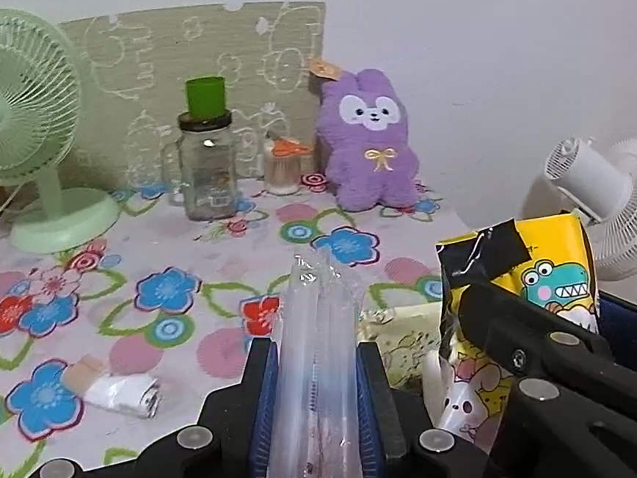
Width-wise, the purple plush toy comes in at 117 mm.
Between the green fan and the purple plush toy, the one lying at greater depth is the purple plush toy.
The real-world distance between the green fan at (1, 85) and the purple plush toy at (372, 164) is approximately 475 mm.
